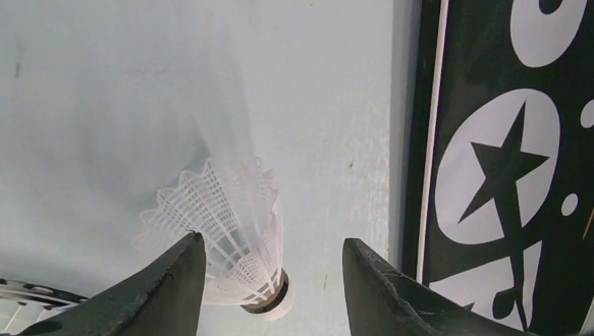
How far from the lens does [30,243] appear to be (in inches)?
6.51

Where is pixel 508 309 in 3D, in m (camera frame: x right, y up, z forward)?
(0.146, -0.097, 0.302)

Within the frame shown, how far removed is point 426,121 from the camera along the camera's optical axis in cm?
22.5

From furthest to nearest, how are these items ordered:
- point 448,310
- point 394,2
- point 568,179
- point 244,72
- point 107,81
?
point 568,179, point 394,2, point 244,72, point 107,81, point 448,310

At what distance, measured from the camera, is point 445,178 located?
23.7cm

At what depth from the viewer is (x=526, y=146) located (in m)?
0.264

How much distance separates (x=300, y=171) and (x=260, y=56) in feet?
0.187

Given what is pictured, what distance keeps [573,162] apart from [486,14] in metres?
0.134

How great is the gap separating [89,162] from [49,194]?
0.064 feet

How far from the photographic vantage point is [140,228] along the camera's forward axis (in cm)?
18.4

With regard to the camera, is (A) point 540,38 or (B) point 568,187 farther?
(B) point 568,187

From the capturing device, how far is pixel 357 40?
209mm

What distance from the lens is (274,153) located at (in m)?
0.204

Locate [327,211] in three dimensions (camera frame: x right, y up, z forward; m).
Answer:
(0.015, -0.023, 0.226)

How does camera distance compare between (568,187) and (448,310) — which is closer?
(448,310)

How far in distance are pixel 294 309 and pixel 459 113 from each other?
0.133 meters

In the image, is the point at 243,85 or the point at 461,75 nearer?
the point at 243,85

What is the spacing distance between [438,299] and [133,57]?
138mm

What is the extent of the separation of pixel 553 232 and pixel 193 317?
0.272m

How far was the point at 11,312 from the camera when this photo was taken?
0.164 metres

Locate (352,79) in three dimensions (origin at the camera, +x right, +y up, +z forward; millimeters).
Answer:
(26, 42, 213)

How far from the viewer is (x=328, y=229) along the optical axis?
0.229m

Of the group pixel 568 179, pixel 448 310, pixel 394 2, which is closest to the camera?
pixel 448 310
